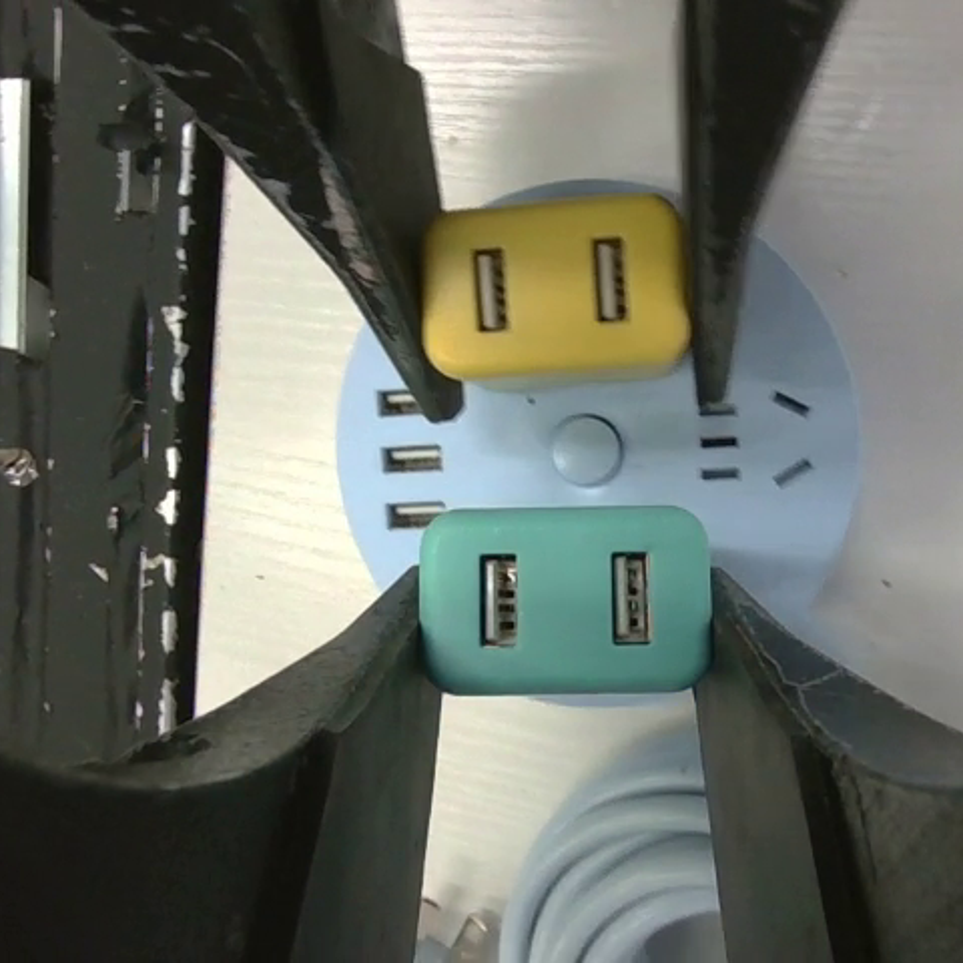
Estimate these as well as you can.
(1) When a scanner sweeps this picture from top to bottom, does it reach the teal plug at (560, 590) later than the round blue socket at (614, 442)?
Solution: yes
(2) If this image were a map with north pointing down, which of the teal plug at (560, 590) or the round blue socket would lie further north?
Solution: the teal plug
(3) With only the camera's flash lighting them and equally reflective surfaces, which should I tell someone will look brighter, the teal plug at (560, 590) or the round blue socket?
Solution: the teal plug
